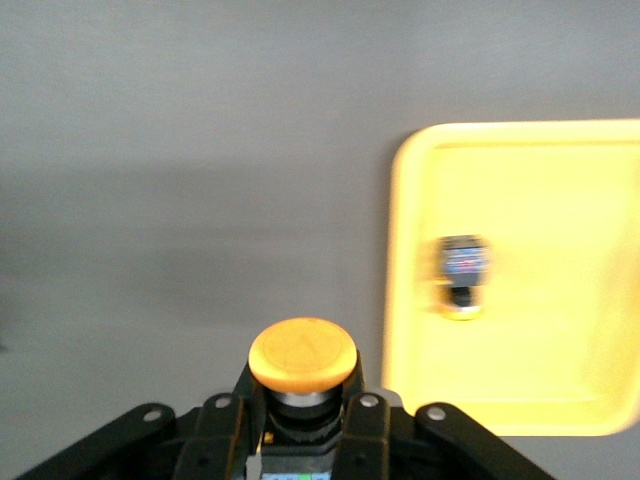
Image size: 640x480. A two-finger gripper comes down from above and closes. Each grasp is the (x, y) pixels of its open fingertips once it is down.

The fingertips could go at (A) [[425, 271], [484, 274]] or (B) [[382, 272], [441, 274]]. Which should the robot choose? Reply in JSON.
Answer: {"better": "A", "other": "finger_hits_object"}

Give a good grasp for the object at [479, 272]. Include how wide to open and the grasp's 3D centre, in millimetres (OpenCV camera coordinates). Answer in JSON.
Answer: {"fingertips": [[414, 276], [494, 279]], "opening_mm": 76, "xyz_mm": [126, 35, 370]}

